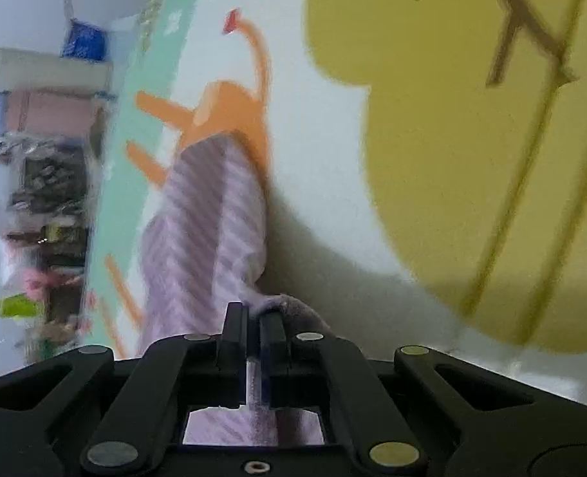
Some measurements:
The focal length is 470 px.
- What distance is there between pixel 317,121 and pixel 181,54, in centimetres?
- It comes to 26.2 centimetres.
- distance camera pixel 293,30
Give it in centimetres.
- 26.0 centimetres from the camera.
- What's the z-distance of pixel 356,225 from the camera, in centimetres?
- Pixel 356,225 sits about 20.2 centimetres away.
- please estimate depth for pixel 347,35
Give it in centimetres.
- Looks like 22.1 centimetres.
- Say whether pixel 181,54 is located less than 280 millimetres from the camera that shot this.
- no
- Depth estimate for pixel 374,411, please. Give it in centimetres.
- It's roughly 6.7 centimetres from the lens.
